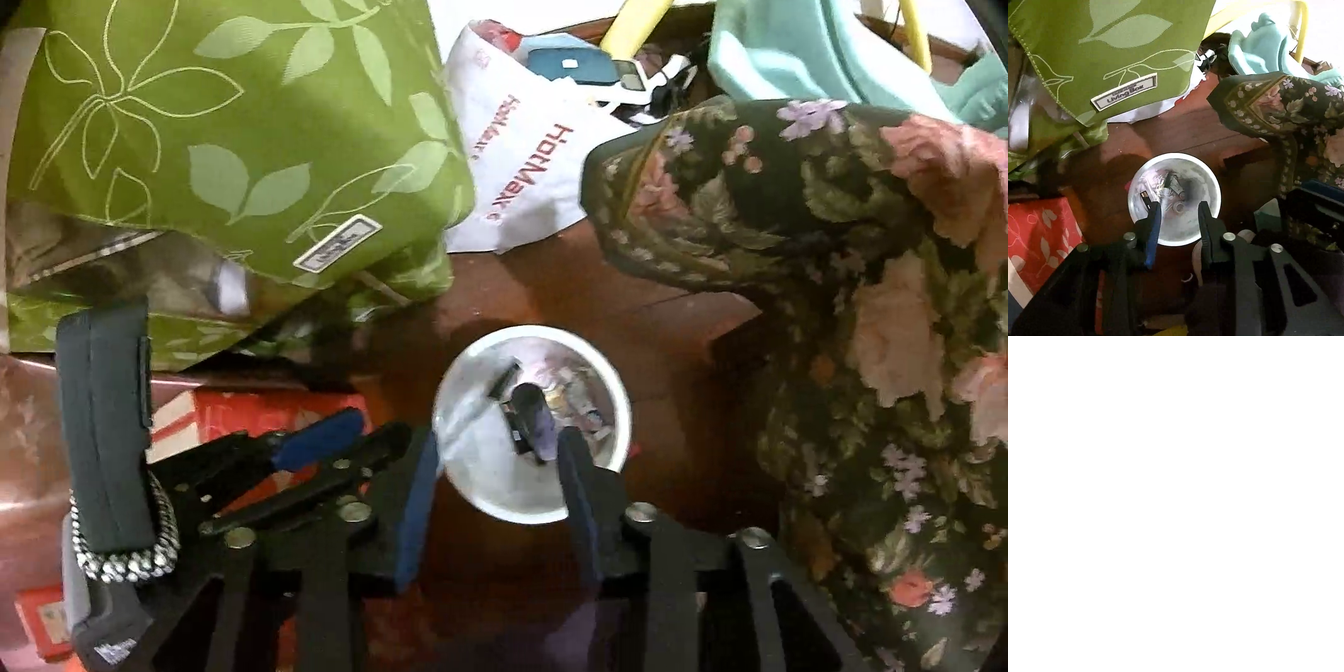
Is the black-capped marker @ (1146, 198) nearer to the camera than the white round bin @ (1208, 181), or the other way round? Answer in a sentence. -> The white round bin is closest.
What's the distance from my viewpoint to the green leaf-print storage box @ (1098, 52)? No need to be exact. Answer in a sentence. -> The green leaf-print storage box @ (1098, 52) sits about 3 inches away.
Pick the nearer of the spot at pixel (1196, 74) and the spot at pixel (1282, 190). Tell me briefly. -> Looks like the spot at pixel (1282, 190).
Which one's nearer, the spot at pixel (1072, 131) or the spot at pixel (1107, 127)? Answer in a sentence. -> The spot at pixel (1072, 131) is closer.
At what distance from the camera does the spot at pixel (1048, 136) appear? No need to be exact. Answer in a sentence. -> The spot at pixel (1048, 136) sits about 6 inches away.
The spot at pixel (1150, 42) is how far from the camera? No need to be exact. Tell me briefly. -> About 3 inches.
